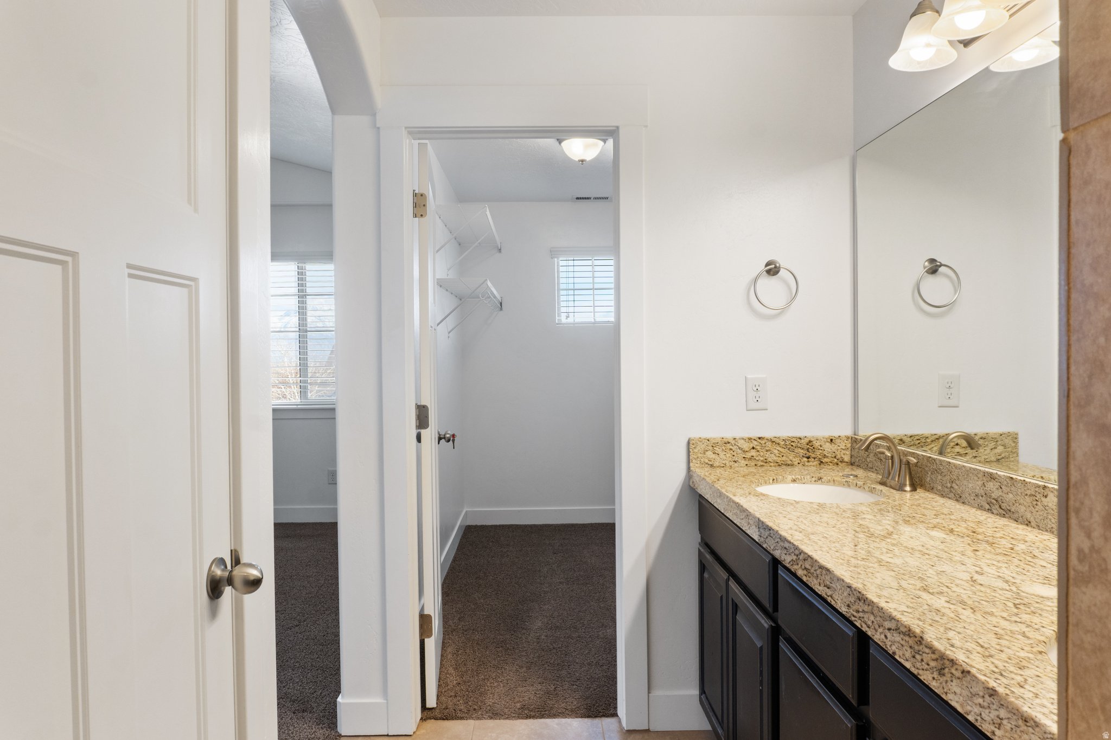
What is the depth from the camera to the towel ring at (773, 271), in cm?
250.3
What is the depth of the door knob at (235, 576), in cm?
120.2
